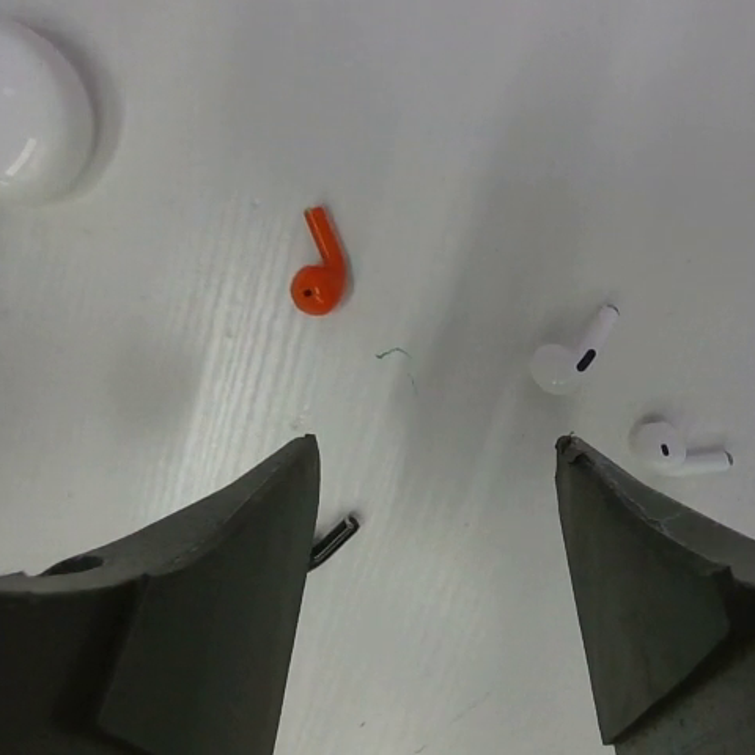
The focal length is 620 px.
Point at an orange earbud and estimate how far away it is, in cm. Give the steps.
Location: (320, 272)
Edge pixels: (314, 316), (332, 217)
Size in the image = √((332 - 314)² + (316 - 217)²) = 101 px
Actual size ≈ 3.1 cm
Distance = focal length × actual size / size in the image = 620 × 3.1 / 101 = 19.0 cm
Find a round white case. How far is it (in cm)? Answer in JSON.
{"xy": [5, 103], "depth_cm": 16.5}
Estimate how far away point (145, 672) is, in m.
0.06
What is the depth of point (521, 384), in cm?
19.8
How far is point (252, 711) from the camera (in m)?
0.10
